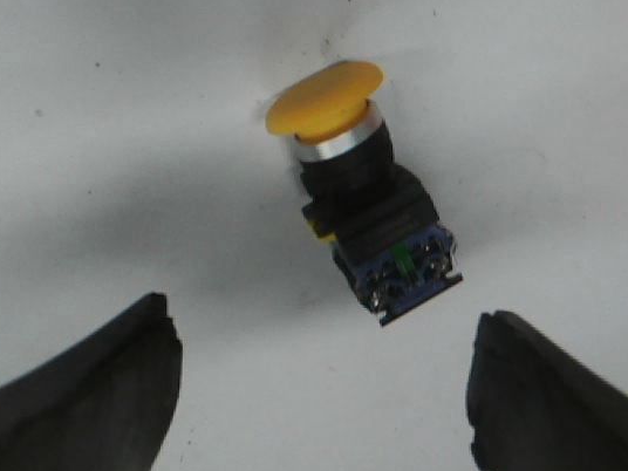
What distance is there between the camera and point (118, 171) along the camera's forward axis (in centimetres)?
18.4

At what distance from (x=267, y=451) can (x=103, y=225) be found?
0.105 meters

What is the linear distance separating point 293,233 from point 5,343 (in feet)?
0.325

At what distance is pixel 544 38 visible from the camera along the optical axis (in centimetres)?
19.8

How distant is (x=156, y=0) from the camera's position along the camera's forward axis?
17.3cm

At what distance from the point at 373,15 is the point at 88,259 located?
12.2cm

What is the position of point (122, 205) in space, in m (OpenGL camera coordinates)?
(-0.061, 0.010, -0.188)

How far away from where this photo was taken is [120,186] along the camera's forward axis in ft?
0.610

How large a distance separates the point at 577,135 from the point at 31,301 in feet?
0.653

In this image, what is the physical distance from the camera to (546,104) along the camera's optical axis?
0.206 metres

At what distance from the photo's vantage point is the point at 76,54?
6.80 inches

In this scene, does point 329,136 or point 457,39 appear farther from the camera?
point 457,39

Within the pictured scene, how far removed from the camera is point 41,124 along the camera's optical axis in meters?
0.177

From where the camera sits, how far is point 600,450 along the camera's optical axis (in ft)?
0.246

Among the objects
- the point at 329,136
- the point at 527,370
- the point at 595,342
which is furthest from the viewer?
the point at 595,342

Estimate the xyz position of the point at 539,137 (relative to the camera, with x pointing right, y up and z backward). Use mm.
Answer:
(83, 36, -209)

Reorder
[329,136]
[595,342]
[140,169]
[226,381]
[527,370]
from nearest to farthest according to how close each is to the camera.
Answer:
[527,370] < [329,136] < [140,169] < [226,381] < [595,342]

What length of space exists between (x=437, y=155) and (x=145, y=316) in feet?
0.430

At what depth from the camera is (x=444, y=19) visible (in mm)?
190

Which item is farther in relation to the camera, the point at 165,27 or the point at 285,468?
the point at 285,468

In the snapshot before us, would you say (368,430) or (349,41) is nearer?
(349,41)

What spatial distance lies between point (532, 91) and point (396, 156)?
5.5cm

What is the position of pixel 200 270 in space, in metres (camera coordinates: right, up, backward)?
(-0.038, -0.012, -0.198)
